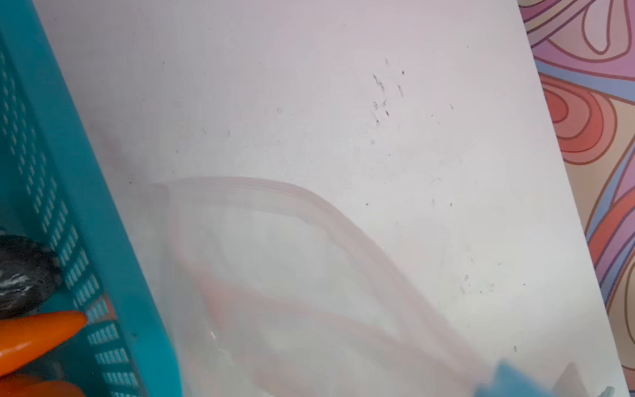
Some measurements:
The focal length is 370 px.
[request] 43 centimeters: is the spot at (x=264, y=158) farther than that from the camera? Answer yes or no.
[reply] no
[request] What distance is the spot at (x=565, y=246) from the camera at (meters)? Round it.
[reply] 0.45 meters
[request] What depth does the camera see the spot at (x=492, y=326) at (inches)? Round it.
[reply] 14 inches
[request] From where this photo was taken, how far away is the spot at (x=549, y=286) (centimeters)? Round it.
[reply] 42 centimeters
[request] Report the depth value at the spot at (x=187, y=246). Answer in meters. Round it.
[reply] 0.27 meters
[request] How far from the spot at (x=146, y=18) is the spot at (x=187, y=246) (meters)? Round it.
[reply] 0.16 meters
